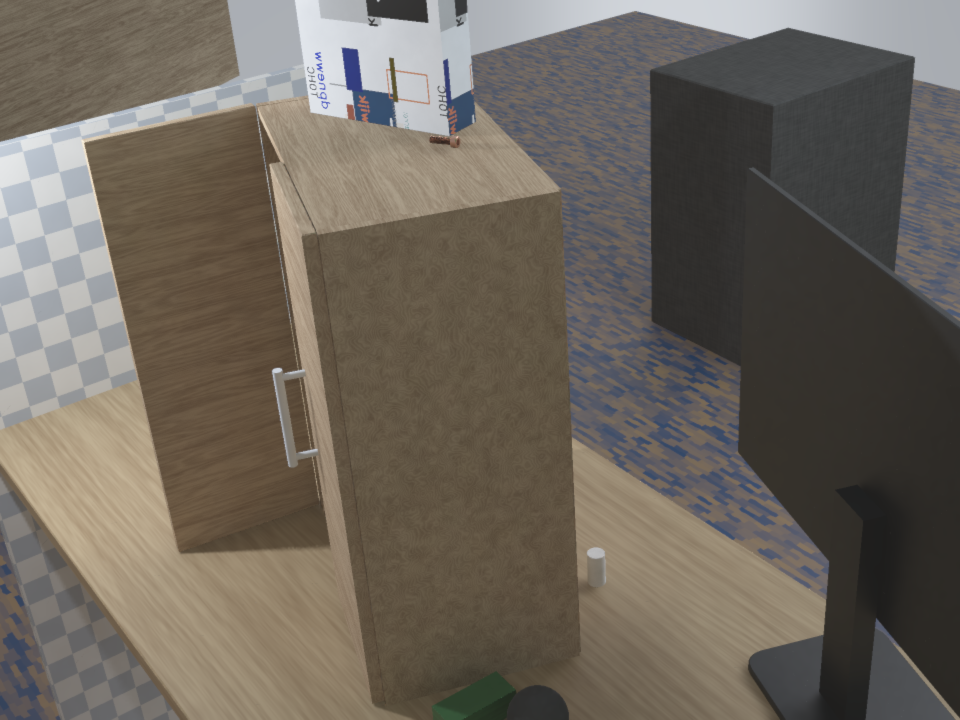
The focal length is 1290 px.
In this picture, how far from the camera is the point at x=940, y=554, in feet? Just the number. -> 3.8
In this picture, how far from the camera is the bolt located at x=446, y=140, in feet? Just the number. -> 4.4
In this picture, how far from the camera is the cylinder located at x=596, y=567, in feet? Just the number. -> 5.2
In this picture, how far from the camera is the point at x=807, y=704, in feet? Just the number. -> 4.6
In this picture, how far from the camera is the point at x=871, y=640, in feet? Just the number. -> 4.3
